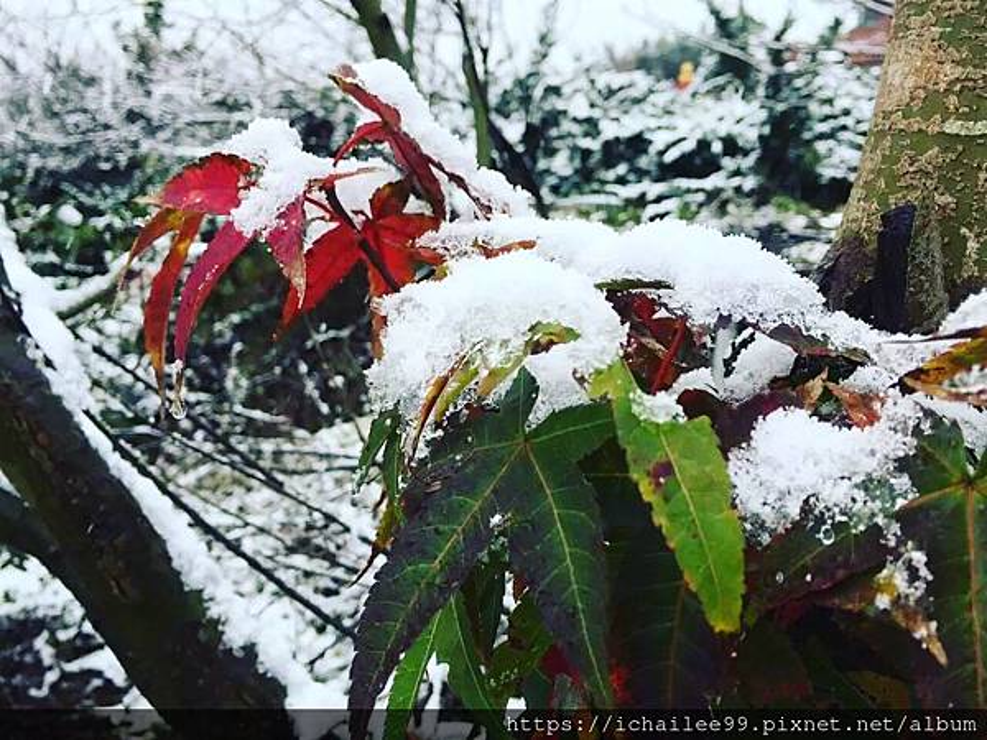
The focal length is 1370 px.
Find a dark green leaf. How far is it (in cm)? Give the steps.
Pixel: (466, 531)
Edge pixels: (351, 729), (601, 407)
Size in the image = √((601 - 351)² + (729 - 407)²) = 408 px
Physical size ≈ 11.3 cm
Depth = focal length · physical size / size in the image = 1370 · 11.3 / 408 = 37.9 cm
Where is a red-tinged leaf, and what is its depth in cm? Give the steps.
Pixel: (166, 295)
Edge pixels: (162, 395), (188, 214)
Size in the image = √((188 - 162)² + (395 - 214)²) = 183 px
Physical size ≈ 6.6 cm
Depth = focal length · physical size / size in the image = 1370 · 6.6 / 183 = 49.4 cm
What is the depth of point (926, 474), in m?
0.361
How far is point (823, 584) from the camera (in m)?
0.353
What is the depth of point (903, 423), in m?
0.375
